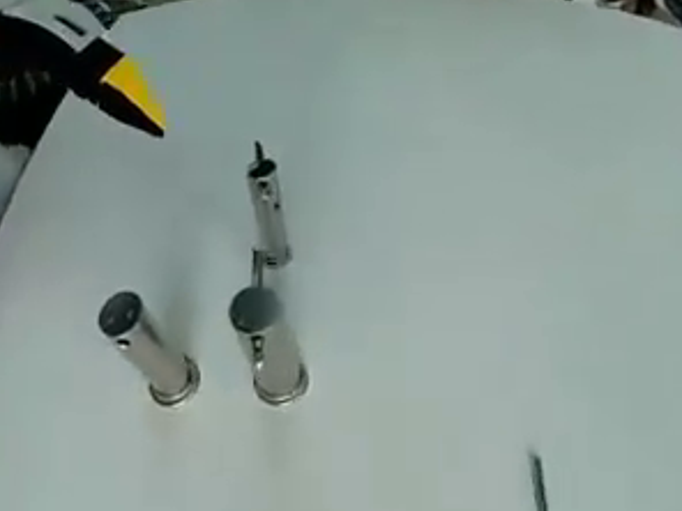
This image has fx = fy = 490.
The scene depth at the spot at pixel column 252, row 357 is 18.2 centimetres.
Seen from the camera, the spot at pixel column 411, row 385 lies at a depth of 21.4 centimetres.
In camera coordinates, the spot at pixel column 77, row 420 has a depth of 20.8 centimetres.
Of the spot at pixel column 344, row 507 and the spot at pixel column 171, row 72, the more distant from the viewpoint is the spot at pixel column 171, row 72.
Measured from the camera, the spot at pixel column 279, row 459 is 19.5 centimetres away.
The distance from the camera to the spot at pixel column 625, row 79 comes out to 39.8 centimetres.
